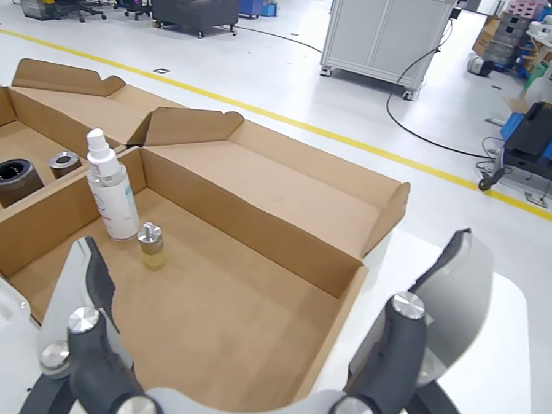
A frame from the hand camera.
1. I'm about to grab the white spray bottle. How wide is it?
~0.041 m.
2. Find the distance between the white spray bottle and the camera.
~0.314 m.
